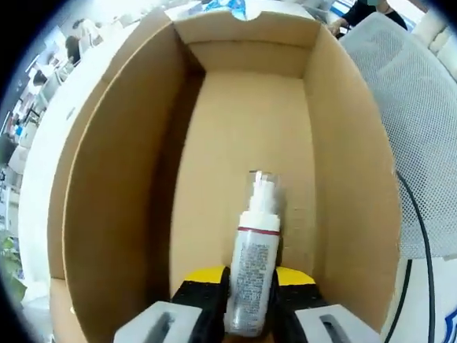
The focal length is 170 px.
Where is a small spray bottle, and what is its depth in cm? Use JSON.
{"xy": [257, 235], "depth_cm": 10.1}
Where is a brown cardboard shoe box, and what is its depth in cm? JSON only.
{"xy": [217, 97], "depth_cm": 15.9}
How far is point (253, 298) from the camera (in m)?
0.09
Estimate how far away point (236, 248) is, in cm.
10.2
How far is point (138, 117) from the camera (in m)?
0.10
